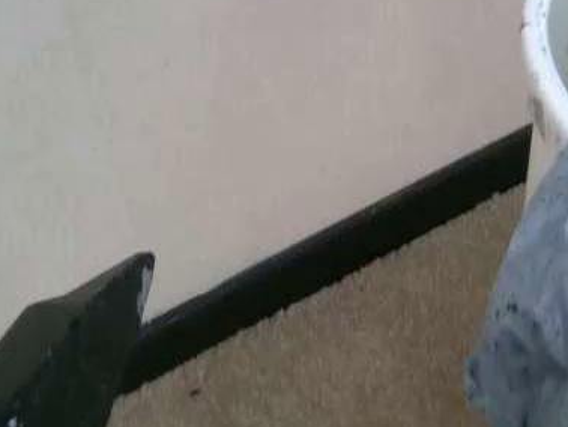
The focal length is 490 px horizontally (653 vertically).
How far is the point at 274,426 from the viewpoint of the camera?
41.3 cm

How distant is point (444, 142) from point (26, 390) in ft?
1.511

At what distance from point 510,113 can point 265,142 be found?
0.886ft

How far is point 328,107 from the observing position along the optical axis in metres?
0.414

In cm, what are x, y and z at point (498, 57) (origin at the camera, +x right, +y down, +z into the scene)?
(20.3, -11.0, 46.2)

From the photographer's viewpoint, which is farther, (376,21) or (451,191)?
(451,191)

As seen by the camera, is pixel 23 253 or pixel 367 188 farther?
pixel 367 188

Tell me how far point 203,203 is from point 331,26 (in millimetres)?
147

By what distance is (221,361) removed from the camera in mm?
461

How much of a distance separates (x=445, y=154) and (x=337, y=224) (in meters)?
0.125

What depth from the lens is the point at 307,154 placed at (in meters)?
0.426

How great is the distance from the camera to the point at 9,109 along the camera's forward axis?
321 mm

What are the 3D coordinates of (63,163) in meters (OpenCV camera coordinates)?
(-0.154, -0.026, 0.348)

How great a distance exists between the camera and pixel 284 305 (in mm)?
484

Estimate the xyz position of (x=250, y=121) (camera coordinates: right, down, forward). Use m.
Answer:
(-0.026, -0.054, 0.391)

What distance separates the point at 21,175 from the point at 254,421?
0.233 m

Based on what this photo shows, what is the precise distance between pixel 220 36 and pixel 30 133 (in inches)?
5.36

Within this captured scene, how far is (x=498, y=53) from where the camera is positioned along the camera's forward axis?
18.10 inches

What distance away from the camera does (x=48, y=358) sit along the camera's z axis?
0.275ft

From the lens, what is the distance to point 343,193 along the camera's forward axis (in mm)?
462
